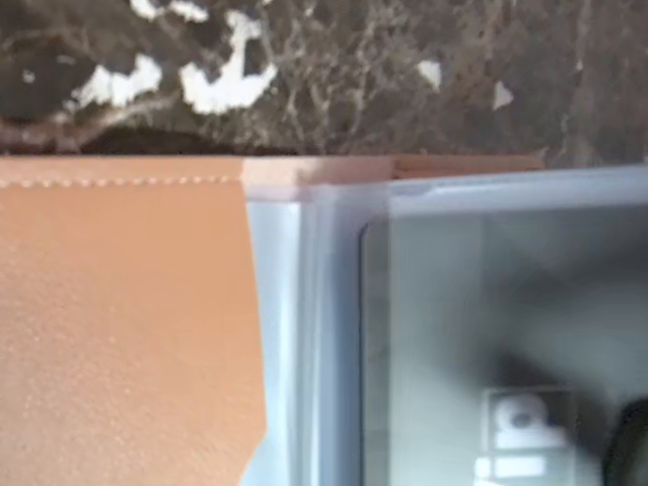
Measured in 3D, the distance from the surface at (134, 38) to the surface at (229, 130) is 22 mm.
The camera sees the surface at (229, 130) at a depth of 114 mm.
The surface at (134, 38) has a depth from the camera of 99 mm.
